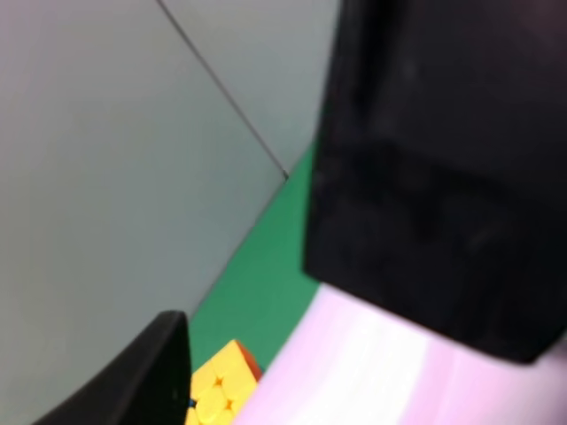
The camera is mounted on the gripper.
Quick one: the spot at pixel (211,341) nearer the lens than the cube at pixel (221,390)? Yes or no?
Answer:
No
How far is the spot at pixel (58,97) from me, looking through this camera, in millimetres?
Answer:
In this image, the depth of the spot at pixel (58,97) is roughly 339 mm.
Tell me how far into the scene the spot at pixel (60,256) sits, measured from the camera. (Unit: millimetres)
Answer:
From where the picture was taken, the spot at pixel (60,256) is about 367 mm away.
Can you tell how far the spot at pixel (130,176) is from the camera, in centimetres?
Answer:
The depth of the spot at pixel (130,176) is 38.4 cm.
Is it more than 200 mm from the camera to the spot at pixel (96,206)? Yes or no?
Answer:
Yes
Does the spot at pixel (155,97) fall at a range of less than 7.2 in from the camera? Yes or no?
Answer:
No
